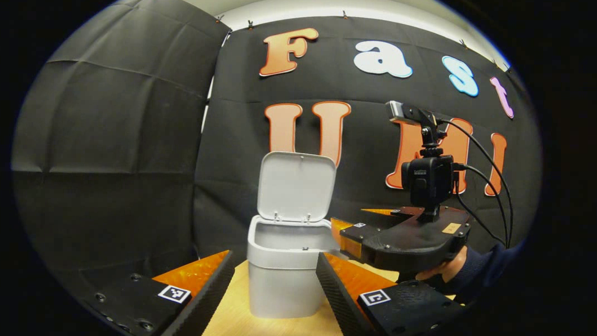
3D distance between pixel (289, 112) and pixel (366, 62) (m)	0.441
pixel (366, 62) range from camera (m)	0.610
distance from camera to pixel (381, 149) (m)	0.594
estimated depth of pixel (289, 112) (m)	0.716
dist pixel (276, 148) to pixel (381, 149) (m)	0.423
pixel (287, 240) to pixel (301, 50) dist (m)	0.950
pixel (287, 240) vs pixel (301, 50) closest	pixel (287, 240)
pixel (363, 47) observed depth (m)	0.608
